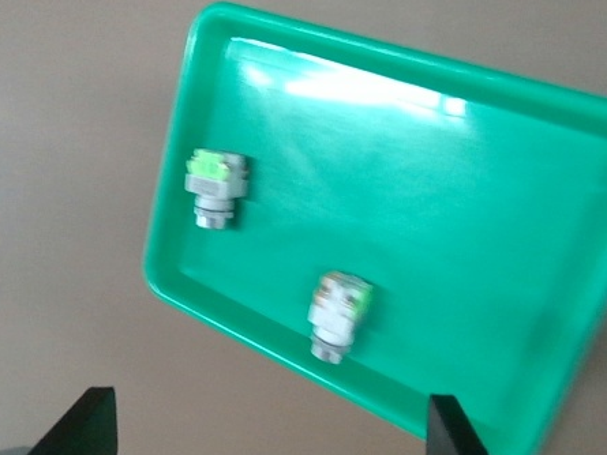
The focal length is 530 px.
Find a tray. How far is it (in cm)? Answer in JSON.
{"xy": [490, 196], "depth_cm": 35.5}
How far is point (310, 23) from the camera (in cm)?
36.9
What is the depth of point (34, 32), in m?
0.51
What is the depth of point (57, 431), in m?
0.12
